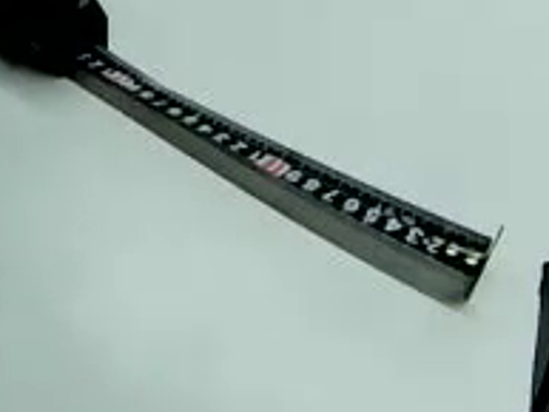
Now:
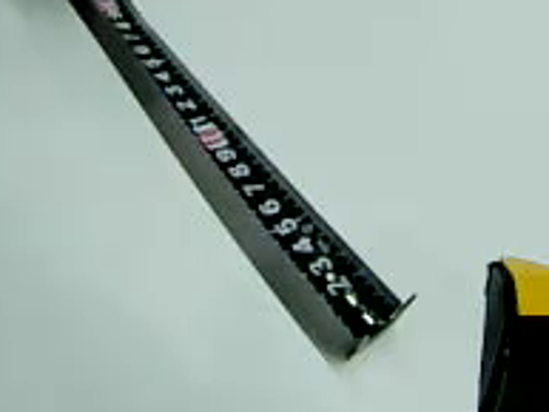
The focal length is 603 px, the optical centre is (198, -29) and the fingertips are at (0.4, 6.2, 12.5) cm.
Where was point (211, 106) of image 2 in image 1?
[261, 140]
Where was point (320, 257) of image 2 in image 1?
[410, 229]
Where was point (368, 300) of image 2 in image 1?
[465, 246]
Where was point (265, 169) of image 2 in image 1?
[332, 176]
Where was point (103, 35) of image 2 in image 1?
[127, 107]
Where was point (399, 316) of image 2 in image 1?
[493, 250]
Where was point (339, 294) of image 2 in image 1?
[439, 251]
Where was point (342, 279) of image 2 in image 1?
[436, 239]
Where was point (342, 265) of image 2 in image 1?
[432, 229]
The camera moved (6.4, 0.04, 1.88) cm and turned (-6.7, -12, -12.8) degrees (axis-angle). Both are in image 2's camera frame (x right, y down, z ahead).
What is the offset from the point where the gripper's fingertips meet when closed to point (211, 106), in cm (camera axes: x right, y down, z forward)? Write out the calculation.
Match in image 1: (261, 140)
Lens distortion: small
Corrected for the turn = (261, 140) rotated by (6.7, 12, 12.8) degrees = (356, 95)
Disparity in x = 356 - 211 = 145 px
Pixels from centre = 356 - 198 = 158 px
Depth = (focal length * move right - pixels from centre * move ahead) / disparity = (603 * 6.4 - 158 * 1.88) / 145 = (3859.2 - 297.04) / 145 = 3562.16 / 145 = 24.6 cm
Right of the camera = (x - centre x) * depth / focal length = (211 - 198) * 24.6 / 603 = 0.5 cm
Down from the camera = (y - centre y) * depth / focal length = (106 - (-29)) * 24.6 / 603 = 5.5 cm
From the fingertips = (right, down, depth) - fingertips = (0.5, 5.5, 24.6) - (0.4, 6.2, 12.5) = (0.1, -0.7, 12.1) cm
Between the fingers? no
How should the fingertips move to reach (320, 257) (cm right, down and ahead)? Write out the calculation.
Match in image 1: (410, 229)
Lens distortion: large, but it has little effect on this depth
Corrected for the turn = (410, 229) rotated by (6.7, 12, 12.8) degrees = (489, 224)
Disparity in x = 489 - 320 = 169 px
Pixels from centre = 489 - 198 = 291 px
Depth = (focal length * move right - pixels from centre * move ahead) / disparity = (603 * 6.4 - 291 * 1.88) / 169 = (3859.2 - 547.08) / 169 = 3312.12 / 169 = 19.6 cm
Right of the camera ≈ 4.3 cm
Down from the camera ≈ 10.3 cm
From the fingertips = (right, down, depth) - fingertips = (4.3, 10.3, 19.6) - (0.4, 6.2, 12.5) = (3.9, 4.1, 7.1) cm
Between the fingers? no
